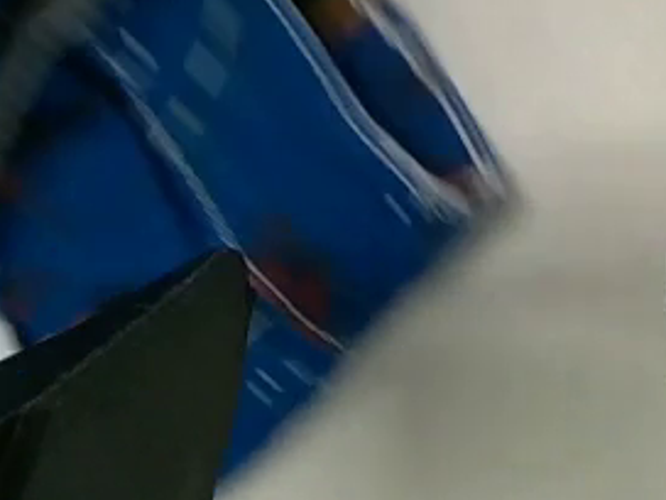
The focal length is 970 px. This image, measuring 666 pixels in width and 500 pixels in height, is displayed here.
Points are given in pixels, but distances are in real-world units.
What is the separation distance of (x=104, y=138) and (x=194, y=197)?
0.075 ft

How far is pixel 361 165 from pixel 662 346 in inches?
2.79

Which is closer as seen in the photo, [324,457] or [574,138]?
[574,138]

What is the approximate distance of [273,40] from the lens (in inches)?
7.86

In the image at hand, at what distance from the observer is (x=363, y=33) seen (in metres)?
0.195

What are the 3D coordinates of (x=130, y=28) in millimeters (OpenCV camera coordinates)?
(-41, -46, 205)

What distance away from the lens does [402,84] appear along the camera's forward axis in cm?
19.5

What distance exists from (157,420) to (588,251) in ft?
0.333

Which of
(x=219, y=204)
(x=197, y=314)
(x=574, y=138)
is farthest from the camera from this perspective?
(x=219, y=204)

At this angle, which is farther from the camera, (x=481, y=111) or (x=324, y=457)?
(x=324, y=457)

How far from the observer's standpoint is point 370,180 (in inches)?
7.92

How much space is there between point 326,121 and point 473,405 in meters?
0.068

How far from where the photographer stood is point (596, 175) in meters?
0.184

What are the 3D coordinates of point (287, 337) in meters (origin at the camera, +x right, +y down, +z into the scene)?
(-0.009, 0.018, 0.217)

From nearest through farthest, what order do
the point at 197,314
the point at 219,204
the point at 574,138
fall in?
1. the point at 197,314
2. the point at 574,138
3. the point at 219,204

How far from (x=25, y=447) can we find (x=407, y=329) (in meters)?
0.130

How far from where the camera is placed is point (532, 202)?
19.1cm

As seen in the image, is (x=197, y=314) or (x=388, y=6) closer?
(x=197, y=314)

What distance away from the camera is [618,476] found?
19.9 cm

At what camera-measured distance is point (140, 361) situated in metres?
0.112

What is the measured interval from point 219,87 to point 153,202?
30mm

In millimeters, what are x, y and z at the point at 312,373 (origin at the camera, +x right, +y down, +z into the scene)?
(-4, 26, 219)

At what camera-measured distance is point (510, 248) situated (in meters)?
0.195
